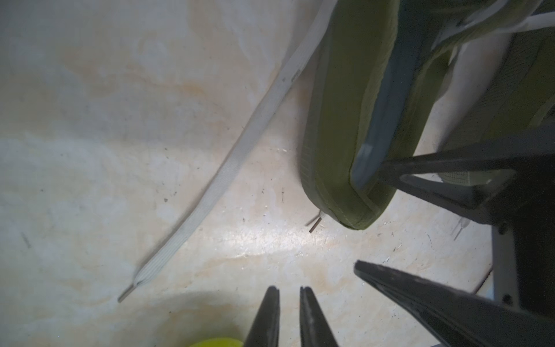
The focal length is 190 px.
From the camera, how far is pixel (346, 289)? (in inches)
The depth is 9.2in.
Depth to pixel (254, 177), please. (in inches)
About 6.2in from the camera.
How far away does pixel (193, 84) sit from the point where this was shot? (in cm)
The depth is 12.8cm.
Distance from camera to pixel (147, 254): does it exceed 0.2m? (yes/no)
No.
